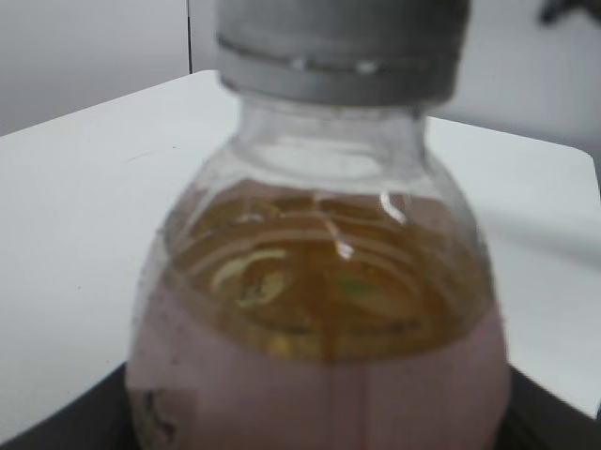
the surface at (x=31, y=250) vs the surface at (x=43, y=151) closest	the surface at (x=31, y=250)
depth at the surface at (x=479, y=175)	49 centimetres
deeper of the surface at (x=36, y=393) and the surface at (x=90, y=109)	the surface at (x=90, y=109)
